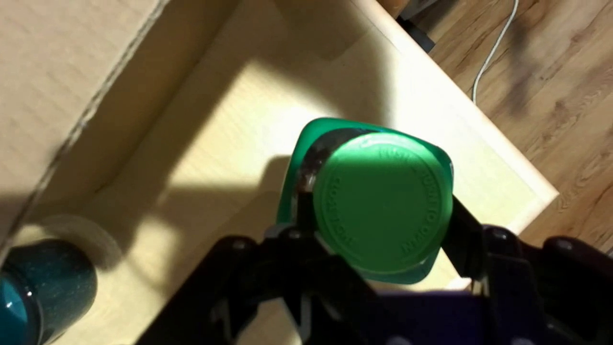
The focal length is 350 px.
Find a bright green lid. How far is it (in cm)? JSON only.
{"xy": [381, 188], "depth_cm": 13.8}
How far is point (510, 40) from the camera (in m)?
1.142
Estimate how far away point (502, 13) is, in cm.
113.7
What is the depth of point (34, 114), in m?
0.115
